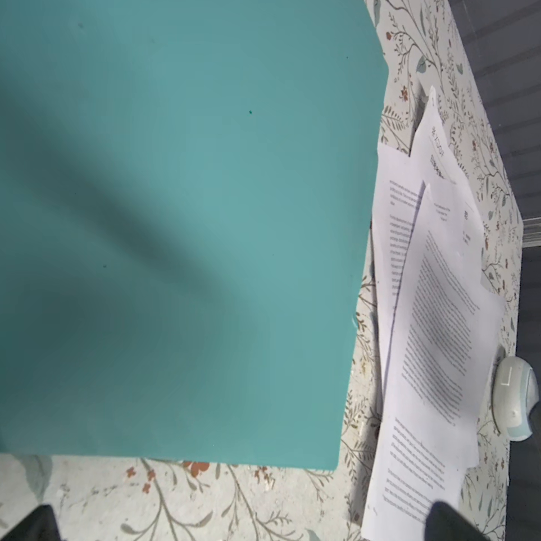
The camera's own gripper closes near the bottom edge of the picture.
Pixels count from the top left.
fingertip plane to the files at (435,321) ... 27.6 centimeters
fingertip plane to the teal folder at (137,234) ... 7.4 centimeters
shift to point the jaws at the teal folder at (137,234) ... 3.6 centimeters to the left, 4.9 centimeters up
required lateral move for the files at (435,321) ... right
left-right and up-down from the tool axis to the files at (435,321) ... 20.2 centimeters to the right, 9.6 centimeters down
